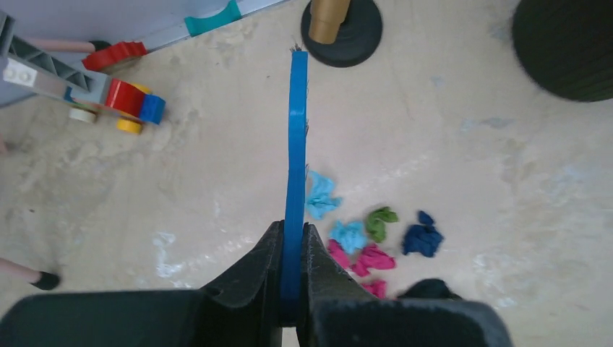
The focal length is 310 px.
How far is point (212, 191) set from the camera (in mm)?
405

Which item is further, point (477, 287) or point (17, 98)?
point (17, 98)

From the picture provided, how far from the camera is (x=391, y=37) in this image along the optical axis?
417 millimetres

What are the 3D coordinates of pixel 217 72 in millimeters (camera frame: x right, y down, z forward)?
(-126, -140, 418)

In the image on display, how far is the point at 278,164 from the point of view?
1.333 ft

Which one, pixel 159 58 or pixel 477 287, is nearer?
pixel 477 287

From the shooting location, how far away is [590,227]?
15.40 inches

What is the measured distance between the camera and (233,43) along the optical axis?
0.421 metres

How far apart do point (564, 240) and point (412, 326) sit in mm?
480

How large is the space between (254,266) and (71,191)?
44.0 cm

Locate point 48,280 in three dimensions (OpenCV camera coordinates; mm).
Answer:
(-328, 130, 384)

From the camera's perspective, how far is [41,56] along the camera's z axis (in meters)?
0.267

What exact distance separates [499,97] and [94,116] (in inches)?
21.09

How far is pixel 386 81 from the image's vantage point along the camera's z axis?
16.21 inches

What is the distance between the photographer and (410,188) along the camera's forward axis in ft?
1.311

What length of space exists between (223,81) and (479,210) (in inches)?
14.83

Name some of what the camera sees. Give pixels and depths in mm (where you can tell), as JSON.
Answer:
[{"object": "thin blue brush", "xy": [295, 144]}, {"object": "toy train", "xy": [109, 90], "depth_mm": 331}]
